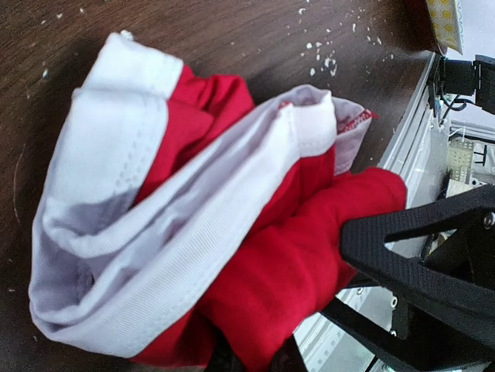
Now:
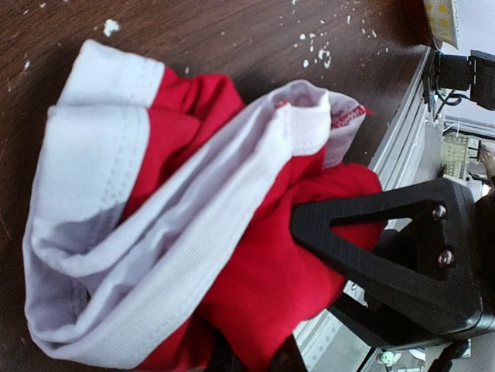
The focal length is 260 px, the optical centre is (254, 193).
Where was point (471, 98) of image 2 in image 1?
[476, 103]
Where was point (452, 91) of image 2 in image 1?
[456, 96]
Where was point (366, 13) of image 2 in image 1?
[371, 21]
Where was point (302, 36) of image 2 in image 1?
[309, 45]
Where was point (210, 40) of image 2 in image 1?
[221, 50]
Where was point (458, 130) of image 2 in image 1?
[463, 135]
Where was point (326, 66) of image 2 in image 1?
[332, 74]
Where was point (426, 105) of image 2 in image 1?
[431, 110]
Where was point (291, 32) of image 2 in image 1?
[298, 41]
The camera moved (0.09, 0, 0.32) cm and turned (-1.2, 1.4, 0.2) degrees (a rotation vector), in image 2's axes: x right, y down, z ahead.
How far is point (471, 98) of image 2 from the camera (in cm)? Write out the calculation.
Same point in image 1: (476, 103)
Lens distortion: too large to triangulate
Depth by eye: about 30.3 cm
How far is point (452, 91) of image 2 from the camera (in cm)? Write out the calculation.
Same point in image 1: (456, 96)
Lens distortion: too large to triangulate
Depth by eye: about 33.5 cm
